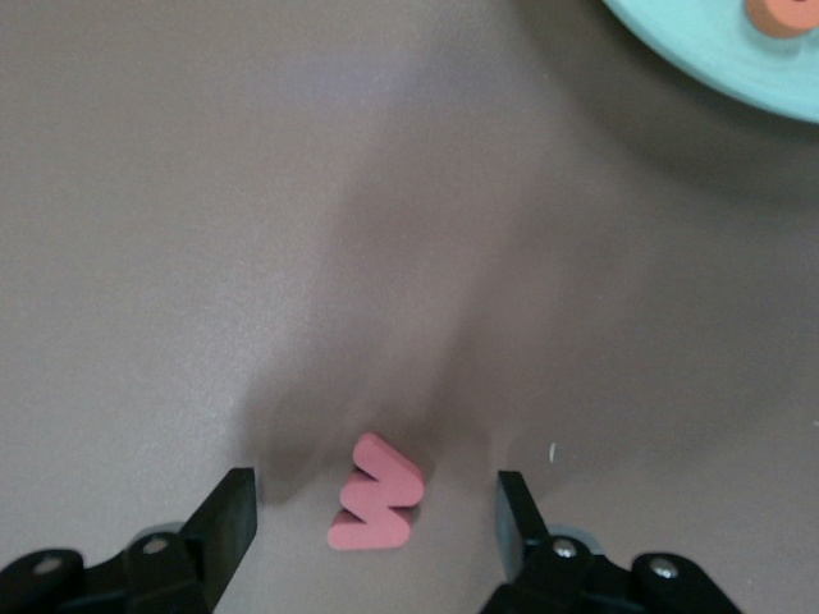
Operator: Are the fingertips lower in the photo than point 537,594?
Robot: No.
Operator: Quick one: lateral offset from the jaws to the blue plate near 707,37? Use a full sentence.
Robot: The sideways correction needed to align the end effector with the blue plate near 707,37 is 3.6 inches to the right.
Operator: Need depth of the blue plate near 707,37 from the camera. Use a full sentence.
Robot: The camera sees the blue plate near 707,37 at a depth of 5.3 inches.
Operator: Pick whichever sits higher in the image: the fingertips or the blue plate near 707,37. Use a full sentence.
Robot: The blue plate near 707,37 is higher in the image.
